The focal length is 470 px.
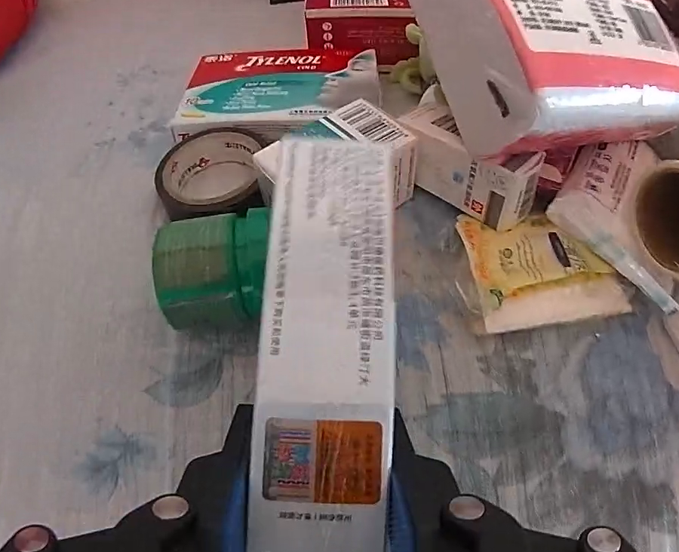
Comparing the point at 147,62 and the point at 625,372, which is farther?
the point at 147,62

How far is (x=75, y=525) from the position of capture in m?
0.13

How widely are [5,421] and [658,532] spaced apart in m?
0.27

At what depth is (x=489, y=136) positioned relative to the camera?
15.4 cm

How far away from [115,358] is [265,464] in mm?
108

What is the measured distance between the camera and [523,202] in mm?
175

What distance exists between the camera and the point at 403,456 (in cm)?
9.6

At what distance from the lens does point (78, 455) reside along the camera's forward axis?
0.15 metres

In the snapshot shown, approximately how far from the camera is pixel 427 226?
196mm

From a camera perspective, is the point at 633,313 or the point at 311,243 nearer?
the point at 311,243

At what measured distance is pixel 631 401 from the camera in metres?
0.16

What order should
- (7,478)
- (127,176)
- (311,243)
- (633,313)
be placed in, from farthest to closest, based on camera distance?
(127,176), (633,313), (7,478), (311,243)

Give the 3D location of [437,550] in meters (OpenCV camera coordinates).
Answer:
(0.018, 0.047, 0.069)

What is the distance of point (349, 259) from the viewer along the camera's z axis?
11.0 centimetres

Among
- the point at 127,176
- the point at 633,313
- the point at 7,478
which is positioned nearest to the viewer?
the point at 7,478

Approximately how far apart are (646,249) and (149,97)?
282mm

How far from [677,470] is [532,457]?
0.07 m

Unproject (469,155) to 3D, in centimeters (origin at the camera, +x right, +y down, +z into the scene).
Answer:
(5.0, -4.7, 17.0)

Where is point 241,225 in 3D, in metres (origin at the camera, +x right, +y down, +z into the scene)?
(-0.033, -0.017, 0.156)

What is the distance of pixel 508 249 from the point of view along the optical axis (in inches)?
6.95

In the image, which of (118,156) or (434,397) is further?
(118,156)

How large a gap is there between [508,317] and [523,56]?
0.304 feet

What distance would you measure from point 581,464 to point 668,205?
0.357 ft
